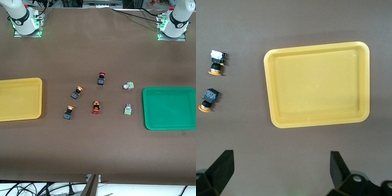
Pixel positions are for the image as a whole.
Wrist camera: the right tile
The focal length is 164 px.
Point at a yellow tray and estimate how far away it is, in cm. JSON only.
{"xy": [317, 83], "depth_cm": 56.0}
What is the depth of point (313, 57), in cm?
54.3
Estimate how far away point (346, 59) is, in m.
0.541
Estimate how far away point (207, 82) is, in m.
0.570
